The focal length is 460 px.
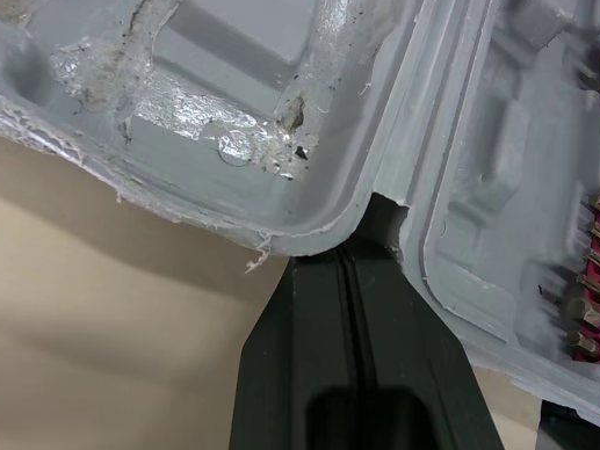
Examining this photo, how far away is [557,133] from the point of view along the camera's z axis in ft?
0.440

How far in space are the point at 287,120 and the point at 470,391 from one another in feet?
0.219

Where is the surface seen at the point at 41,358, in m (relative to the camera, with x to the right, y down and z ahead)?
(-0.049, 0.025, 0.085)

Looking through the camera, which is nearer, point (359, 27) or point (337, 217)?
point (337, 217)

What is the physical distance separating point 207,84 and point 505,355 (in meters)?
0.085

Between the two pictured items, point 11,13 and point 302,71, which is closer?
point 11,13

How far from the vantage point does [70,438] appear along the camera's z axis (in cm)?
8.4

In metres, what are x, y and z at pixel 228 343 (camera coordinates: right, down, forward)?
(-0.016, 0.025, 0.097)

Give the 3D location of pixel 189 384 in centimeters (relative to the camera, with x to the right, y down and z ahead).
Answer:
(-2.3, 3.3, 9.3)

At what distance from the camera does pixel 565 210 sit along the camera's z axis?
0.430 ft

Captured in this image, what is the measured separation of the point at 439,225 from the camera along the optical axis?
9.0 cm

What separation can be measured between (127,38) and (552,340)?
0.128 m

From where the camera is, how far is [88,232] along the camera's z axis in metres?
0.091

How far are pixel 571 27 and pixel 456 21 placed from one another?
0.068 metres

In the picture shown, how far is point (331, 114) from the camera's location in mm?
104

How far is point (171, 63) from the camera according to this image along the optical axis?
9.4 centimetres

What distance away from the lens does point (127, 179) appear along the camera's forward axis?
0.234 feet

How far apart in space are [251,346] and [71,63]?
6.5 cm

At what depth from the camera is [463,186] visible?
116 mm
